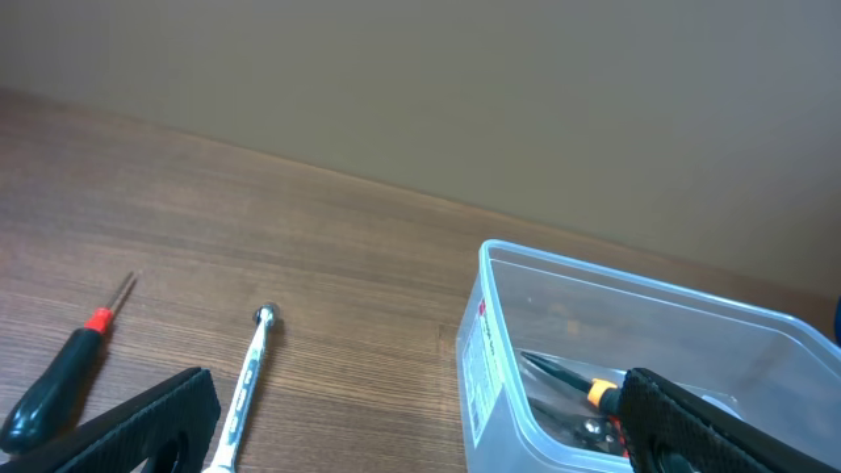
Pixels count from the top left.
Q: If this photo were flipped top-to-bottom, would the screwdriver near (40,415) be to the left or right of the wrench near (264,315)?
A) left B) right
A: A) left
Q: Gust hitting the wrench near (264,315) on its centre-facing side: would it move right or left in the photo?
A) right B) left
A: B) left
Q: Which border of the frame, right or left, lies furthest from the container near (565,308)?
A) left B) right
A: A) left
